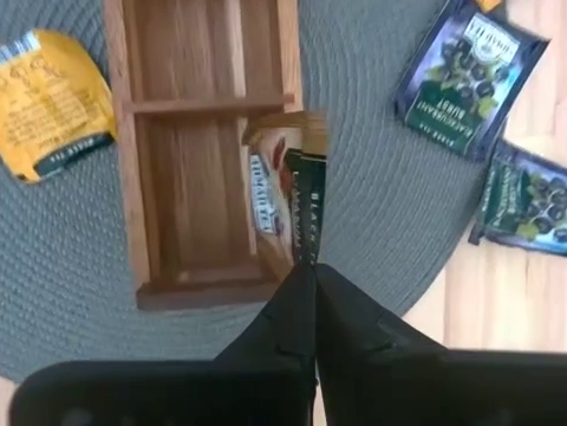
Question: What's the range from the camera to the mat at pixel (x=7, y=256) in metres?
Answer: roughly 0.203m

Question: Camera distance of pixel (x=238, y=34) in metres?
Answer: roughly 0.195m

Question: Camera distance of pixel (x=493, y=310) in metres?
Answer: roughly 0.240m

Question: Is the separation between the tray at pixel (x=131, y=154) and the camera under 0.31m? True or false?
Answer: true

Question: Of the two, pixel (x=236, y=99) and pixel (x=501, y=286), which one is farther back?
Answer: pixel (x=501, y=286)

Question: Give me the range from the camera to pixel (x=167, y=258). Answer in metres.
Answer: roughly 0.182m

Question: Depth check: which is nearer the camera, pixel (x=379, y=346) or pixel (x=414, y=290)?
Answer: pixel (x=379, y=346)

